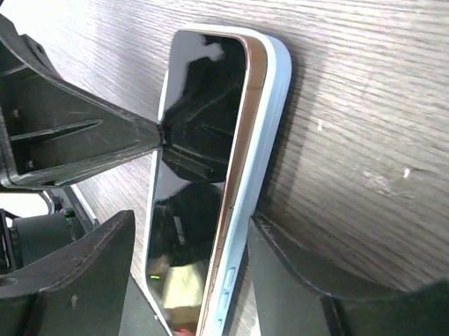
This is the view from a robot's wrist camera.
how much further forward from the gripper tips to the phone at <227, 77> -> Estimated 36 millimetres.
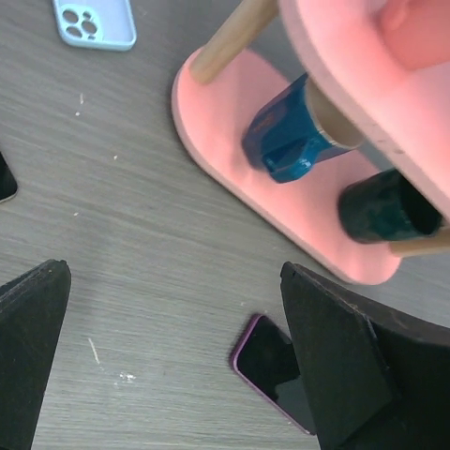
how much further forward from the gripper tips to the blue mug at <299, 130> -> Estimated 192 millimetres.
